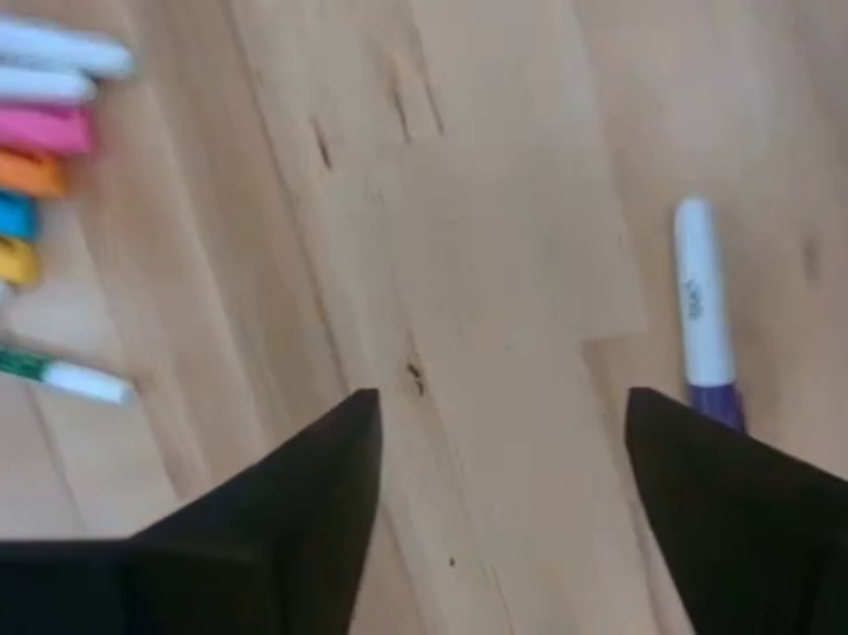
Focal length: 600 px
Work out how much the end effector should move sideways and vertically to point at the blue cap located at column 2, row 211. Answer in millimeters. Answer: Adjust 160 mm left and 14 mm up.
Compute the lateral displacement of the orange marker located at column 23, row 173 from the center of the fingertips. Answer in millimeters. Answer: Roughly 150 mm left.
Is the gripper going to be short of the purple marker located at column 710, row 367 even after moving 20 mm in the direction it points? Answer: Yep.
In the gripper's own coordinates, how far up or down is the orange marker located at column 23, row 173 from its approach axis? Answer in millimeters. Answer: It's 27 mm up.
